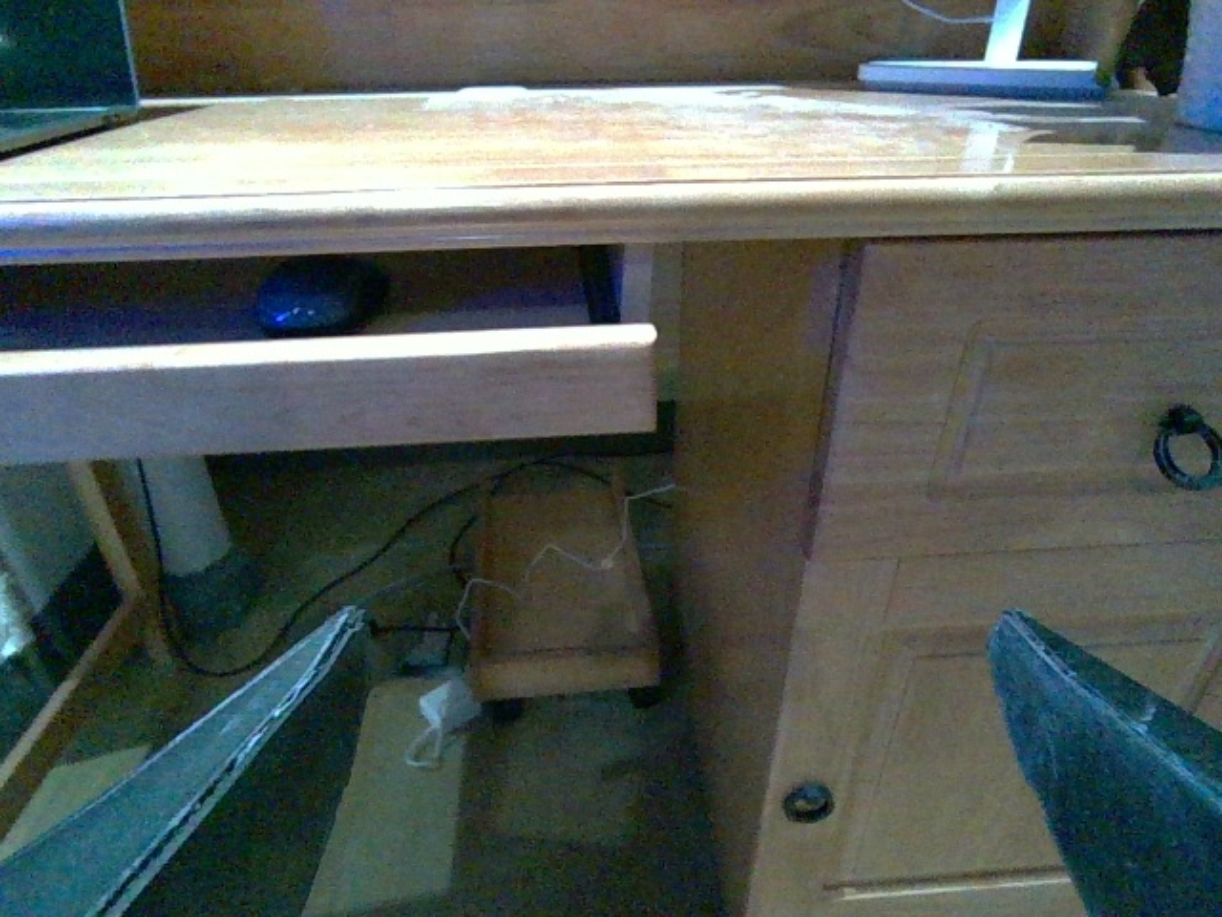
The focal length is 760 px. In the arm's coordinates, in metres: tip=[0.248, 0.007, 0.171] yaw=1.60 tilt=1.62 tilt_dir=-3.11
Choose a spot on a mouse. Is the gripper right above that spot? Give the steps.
Mouse: pixel (316, 295)
Going straight down, the gripper lands at: (671, 638)
Offset right in the picture: about -0.143 m
Offset up in the picture: about 0.258 m
Picture right, in the arm's axes = (cos(yaw), sin(yaw)) = (cos(1.60), sin(1.60)) = (-0.029, 1.000)
Picture up, in the arm's axes = (-sin(yaw), cos(yaw)) = (-1.000, -0.029)
Move = offset right * picture right + offset up * picture up = -0.143 * (-0.029, 1.000) + 0.258 * (-1.000, -0.029) = (-0.254, -0.150) m
Target = tip + move = (0.248, 0.007) + (-0.254, -0.150) = (-0.006, -0.143) m
Length of the move = sqrt((-0.254)^2 + (-0.150)^2) = 0.295 m
Lined up (within 0.02 m)? 0.295 >= 0.02, so no
